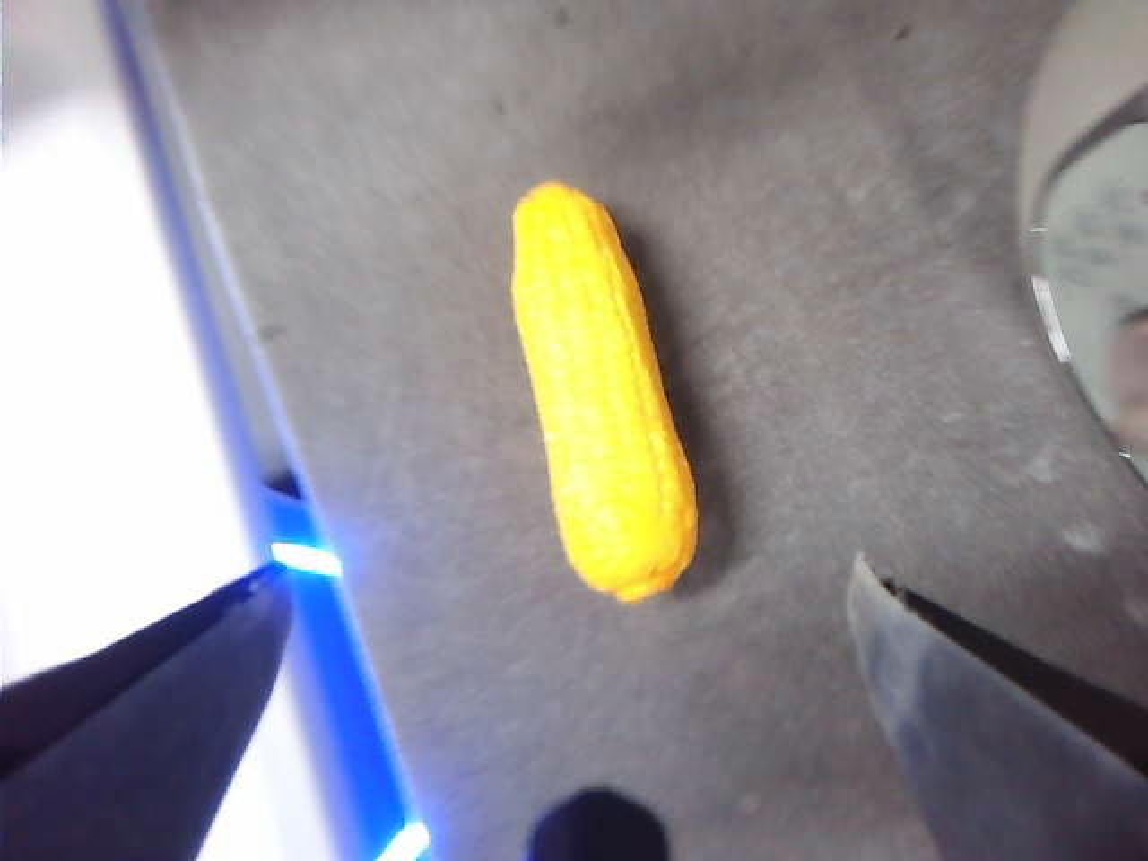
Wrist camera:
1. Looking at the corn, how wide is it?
3.9 cm
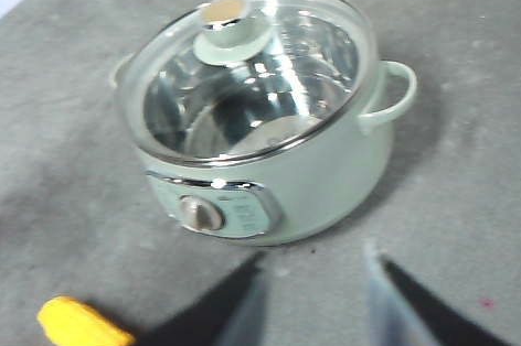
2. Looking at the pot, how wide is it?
24.4 cm
